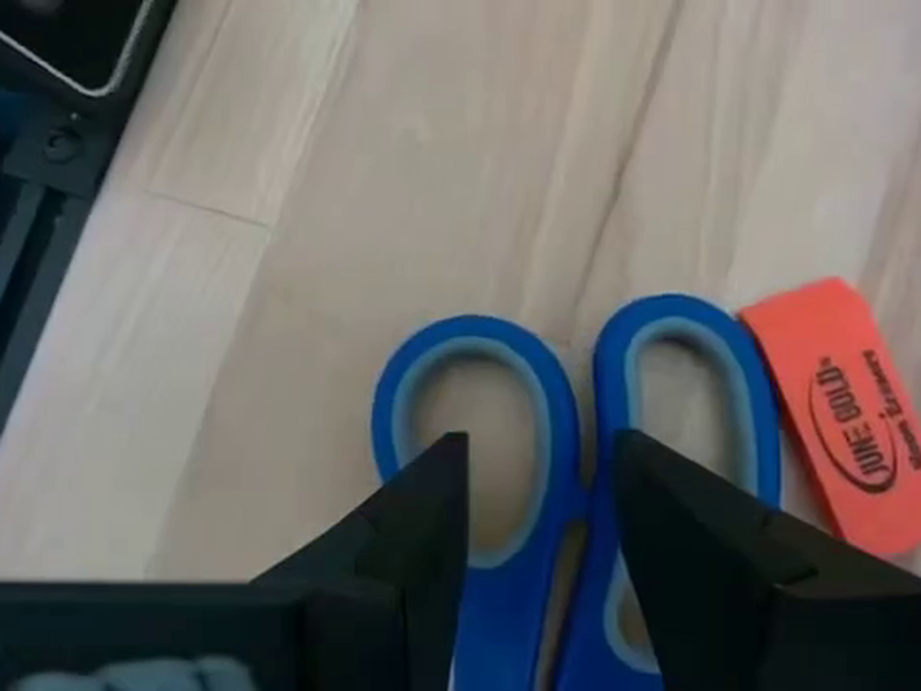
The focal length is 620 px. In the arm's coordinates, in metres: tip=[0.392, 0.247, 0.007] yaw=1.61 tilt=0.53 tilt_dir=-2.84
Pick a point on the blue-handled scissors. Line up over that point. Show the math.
Blue-handled scissors: pixel (559, 446)
Going straight down, the gripper lands at: (540, 452)
Error right in the picture ≈ 0.003 m
Error up in the picture ≈ 0.001 m
Picture right, in the arm's axes = (cos(yaw), sin(yaw)) = (cos(1.61), sin(1.61)) = (-0.039, 0.999)
Picture up, in the arm's axes = (-sin(yaw), cos(yaw)) = (-0.999, -0.039)
Move = error right · picture right + error up · picture up = 0.003 · (-0.039, 0.999) + 0.001 · (-0.999, -0.039) = (-0.001, 0.003) m
Goal = tip + move = (0.392, 0.247) + (-0.001, 0.003) = (0.391, 0.250) m
Distance to move = √((-0.001)² + 0.003²) = 0.003 m
Lined up to begin with (within 0.02 m)? 0.003 < 0.02, so yes
